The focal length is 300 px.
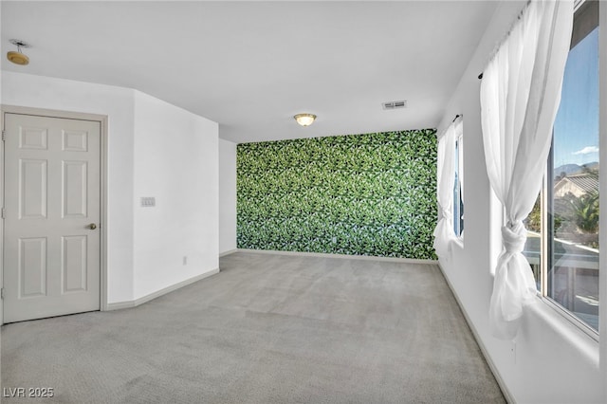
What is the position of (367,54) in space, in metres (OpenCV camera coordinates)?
(0.60, -1.38, 2.77)

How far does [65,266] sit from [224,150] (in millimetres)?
4069

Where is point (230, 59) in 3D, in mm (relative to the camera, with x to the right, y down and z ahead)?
(-701, -1379, 2865)

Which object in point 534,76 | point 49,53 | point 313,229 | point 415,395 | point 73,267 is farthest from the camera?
point 313,229

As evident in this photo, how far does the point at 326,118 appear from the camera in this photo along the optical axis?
16.2ft

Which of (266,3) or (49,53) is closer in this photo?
(266,3)

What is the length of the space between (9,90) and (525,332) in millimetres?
4953

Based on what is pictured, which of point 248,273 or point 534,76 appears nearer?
point 534,76

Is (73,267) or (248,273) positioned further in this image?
(248,273)

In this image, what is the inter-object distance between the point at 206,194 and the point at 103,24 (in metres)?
3.01

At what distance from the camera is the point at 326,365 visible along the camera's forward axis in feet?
7.59

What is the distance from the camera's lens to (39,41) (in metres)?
2.55

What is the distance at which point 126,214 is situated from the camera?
3.65 metres

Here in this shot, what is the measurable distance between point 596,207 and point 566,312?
21.6 inches

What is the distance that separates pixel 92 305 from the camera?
3484 millimetres

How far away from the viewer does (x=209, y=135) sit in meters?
5.07

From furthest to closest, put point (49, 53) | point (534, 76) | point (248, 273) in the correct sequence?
point (248, 273), point (49, 53), point (534, 76)

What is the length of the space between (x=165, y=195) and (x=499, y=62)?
399 centimetres

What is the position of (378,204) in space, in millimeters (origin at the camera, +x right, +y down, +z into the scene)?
(1546, 49, 6082)

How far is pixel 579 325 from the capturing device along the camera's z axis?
4.18 feet

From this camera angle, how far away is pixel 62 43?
2582mm

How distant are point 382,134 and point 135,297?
200 inches

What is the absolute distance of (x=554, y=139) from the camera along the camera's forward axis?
4.94 feet
